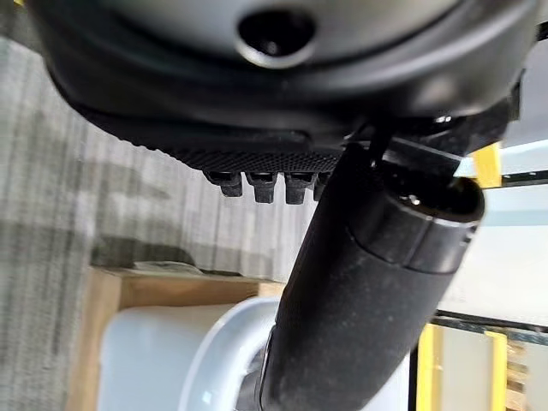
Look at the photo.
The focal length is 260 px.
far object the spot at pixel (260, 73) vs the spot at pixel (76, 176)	the spot at pixel (76, 176)
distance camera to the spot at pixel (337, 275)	6.3 cm
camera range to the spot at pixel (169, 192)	60.6 cm
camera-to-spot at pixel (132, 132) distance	6.1 cm
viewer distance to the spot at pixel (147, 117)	5.6 cm
